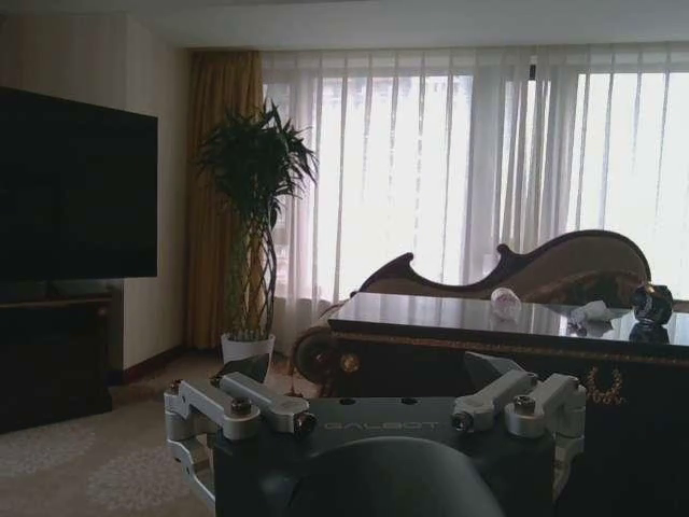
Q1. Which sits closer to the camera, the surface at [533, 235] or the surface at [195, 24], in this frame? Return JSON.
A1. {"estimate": "surface at [195, 24]"}

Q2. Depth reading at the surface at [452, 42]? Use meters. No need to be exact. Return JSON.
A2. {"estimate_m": 2.8}

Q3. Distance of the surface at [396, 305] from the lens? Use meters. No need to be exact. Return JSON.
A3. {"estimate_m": 1.2}

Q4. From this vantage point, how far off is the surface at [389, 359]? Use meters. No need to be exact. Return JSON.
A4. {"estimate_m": 1.0}

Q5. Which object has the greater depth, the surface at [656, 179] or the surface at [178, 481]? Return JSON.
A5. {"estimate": "surface at [656, 179]"}

